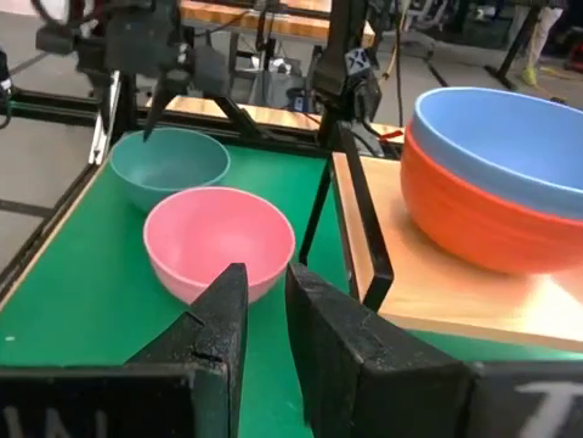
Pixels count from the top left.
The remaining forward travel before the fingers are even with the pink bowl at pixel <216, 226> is 33 centimeters.
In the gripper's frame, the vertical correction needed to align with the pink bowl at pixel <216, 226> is 11 centimeters down.
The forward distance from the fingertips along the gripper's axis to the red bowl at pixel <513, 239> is 11 centimeters.
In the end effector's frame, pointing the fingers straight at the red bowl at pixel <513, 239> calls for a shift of 14 centimeters right and 3 centimeters down.
